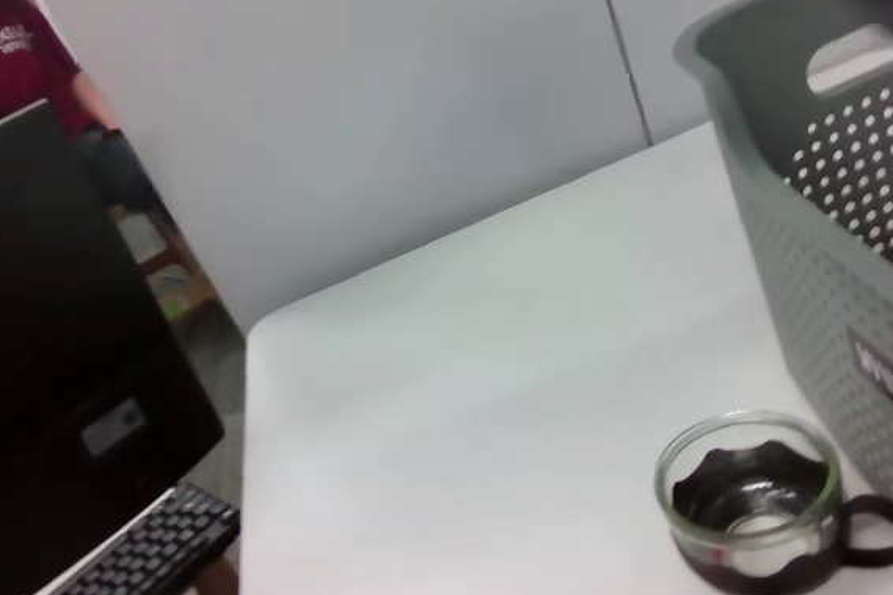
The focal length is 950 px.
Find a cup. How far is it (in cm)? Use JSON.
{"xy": [758, 509], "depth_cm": 42.1}
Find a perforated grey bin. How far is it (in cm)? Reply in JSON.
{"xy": [827, 167], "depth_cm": 49.0}
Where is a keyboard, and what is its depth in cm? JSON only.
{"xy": [154, 562], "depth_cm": 85.6}
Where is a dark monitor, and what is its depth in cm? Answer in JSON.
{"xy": [71, 410], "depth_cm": 73.8}
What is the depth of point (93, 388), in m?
0.75
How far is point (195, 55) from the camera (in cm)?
71.5
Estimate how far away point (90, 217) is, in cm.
71.8
